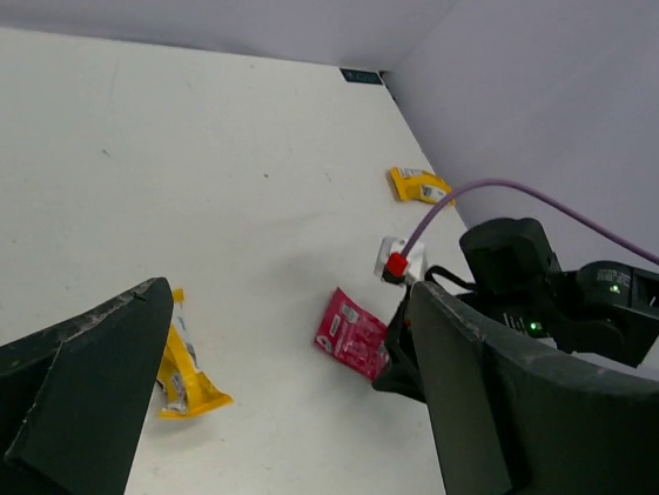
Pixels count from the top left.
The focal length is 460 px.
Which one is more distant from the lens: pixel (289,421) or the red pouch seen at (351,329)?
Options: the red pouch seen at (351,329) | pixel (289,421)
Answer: the red pouch seen at (351,329)
